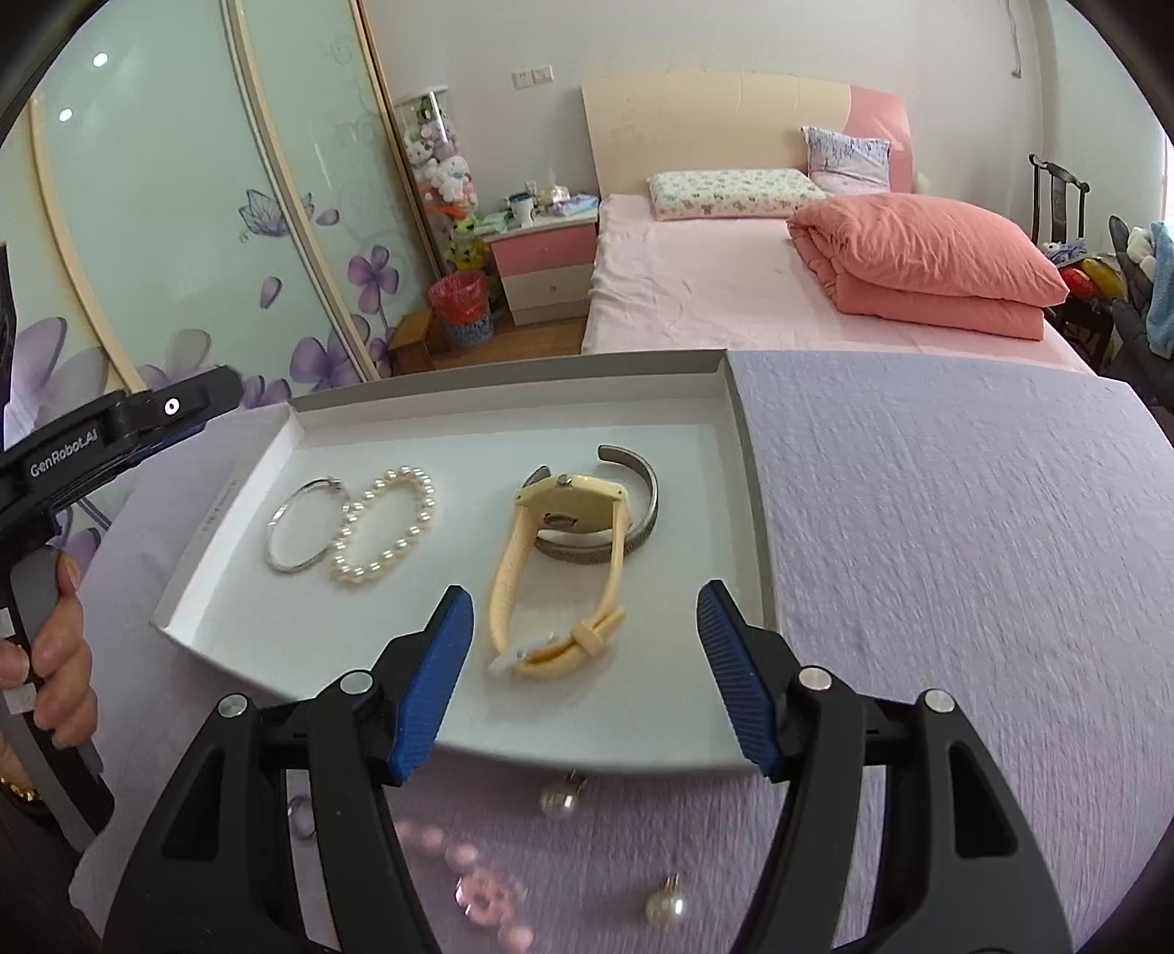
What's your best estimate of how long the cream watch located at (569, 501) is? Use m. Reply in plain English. 0.077 m or so.
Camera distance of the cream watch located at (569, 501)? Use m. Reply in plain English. Somewhere near 0.181 m.
